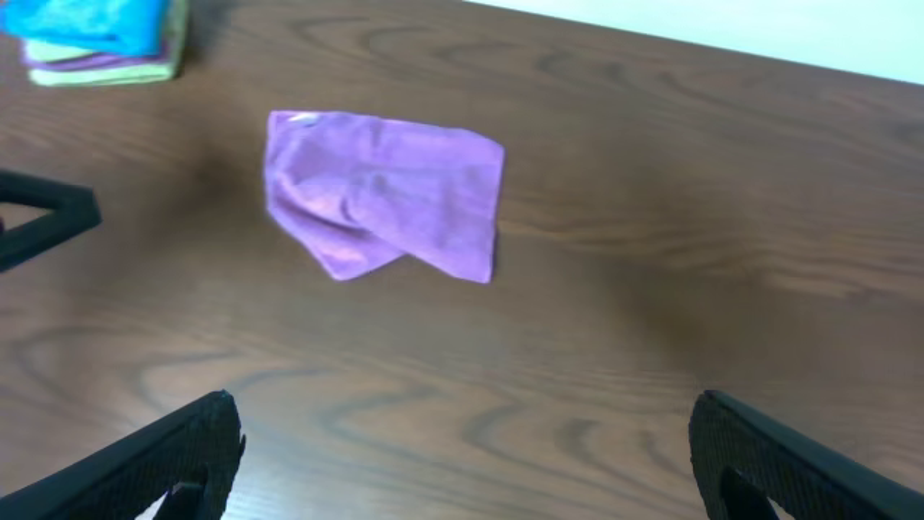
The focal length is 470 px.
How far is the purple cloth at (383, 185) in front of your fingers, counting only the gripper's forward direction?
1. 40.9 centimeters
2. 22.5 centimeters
1
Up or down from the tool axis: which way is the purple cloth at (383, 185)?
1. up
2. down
2
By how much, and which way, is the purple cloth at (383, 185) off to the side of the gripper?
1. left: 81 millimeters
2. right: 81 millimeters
1
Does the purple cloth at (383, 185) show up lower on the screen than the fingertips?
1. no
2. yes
1
